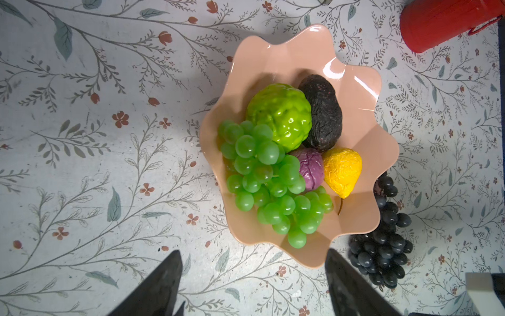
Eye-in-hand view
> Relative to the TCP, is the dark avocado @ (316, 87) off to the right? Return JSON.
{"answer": true}
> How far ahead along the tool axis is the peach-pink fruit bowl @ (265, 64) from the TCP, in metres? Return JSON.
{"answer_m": 0.165}
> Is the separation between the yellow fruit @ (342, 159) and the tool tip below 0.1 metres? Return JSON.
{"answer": false}
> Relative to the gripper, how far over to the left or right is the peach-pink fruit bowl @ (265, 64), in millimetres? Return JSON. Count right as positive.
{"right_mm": 18}
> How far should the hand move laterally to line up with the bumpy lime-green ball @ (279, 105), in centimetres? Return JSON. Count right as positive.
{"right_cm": 2.9}
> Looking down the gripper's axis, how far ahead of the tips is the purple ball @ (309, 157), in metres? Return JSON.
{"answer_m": 0.124}
